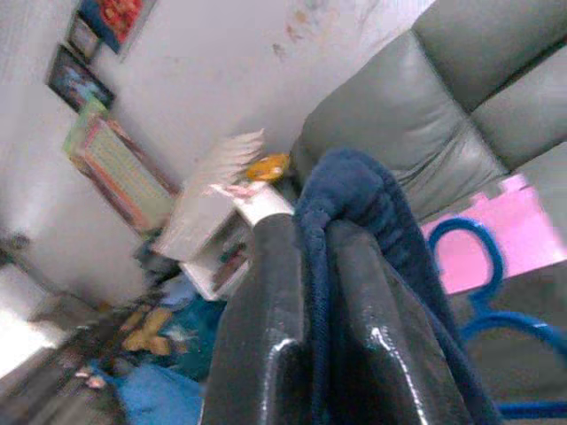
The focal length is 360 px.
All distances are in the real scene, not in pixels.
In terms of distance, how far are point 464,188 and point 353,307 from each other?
1154mm

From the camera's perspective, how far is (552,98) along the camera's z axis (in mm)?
948

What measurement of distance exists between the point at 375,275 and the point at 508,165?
45.71 inches

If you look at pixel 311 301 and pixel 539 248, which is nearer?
pixel 311 301

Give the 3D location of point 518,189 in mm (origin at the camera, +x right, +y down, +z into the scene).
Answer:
(618, -62, 933)

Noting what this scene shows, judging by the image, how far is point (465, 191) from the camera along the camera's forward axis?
1.078 meters

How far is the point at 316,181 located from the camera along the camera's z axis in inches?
4.07

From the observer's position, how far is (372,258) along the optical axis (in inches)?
2.79

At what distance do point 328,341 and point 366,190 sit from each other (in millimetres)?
54

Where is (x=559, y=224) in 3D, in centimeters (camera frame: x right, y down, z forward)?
(59.7, 2.6, 76.7)

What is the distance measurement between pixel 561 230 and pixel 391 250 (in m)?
0.833

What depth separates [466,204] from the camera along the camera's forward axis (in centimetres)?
103.0

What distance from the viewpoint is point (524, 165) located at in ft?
3.286

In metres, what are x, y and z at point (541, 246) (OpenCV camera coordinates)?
(0.538, 0.071, 0.739)

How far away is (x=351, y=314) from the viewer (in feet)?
0.202

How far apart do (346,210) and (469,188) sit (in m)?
1.117

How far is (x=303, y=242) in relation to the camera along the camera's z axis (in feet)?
0.250

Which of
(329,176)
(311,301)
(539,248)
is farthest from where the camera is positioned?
(539,248)

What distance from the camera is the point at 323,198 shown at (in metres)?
0.096

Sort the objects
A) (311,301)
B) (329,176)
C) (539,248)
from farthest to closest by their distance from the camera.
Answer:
(539,248) → (329,176) → (311,301)
